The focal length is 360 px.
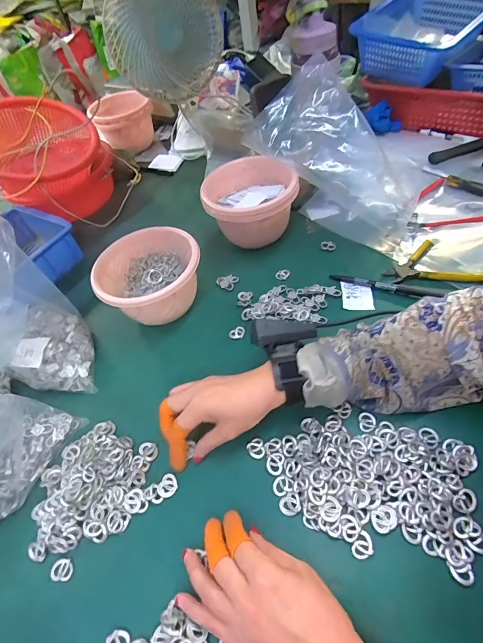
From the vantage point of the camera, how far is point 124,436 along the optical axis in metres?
0.433

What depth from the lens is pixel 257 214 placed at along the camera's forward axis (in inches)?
20.92

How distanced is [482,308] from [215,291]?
348 mm

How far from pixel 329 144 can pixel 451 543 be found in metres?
0.502

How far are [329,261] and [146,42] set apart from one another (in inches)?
21.33

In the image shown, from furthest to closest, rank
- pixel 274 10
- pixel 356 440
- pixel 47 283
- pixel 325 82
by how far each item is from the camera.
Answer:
pixel 274 10
pixel 325 82
pixel 47 283
pixel 356 440

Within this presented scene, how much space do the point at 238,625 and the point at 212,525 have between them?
80 mm

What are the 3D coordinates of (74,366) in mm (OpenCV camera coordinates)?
(-219, 59, 479)

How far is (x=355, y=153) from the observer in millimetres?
527

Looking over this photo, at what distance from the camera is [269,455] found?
390mm

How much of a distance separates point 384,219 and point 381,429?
35.3 cm

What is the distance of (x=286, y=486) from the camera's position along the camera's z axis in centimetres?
36.8

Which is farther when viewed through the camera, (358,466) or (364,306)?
(364,306)

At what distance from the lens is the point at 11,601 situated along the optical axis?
348 millimetres

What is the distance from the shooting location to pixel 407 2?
755 mm

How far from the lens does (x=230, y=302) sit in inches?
21.31

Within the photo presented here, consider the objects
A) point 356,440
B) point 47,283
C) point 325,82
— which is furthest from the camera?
point 325,82

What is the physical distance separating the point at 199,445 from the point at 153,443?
6.4cm

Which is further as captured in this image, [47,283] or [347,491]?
[47,283]

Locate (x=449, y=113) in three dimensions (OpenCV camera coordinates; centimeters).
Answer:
(40.0, -39.9, 69.1)

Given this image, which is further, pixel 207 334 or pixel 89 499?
pixel 207 334

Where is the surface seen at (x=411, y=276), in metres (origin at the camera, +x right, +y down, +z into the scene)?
(0.239, -0.063, 0.511)

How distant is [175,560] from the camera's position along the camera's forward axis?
352 mm
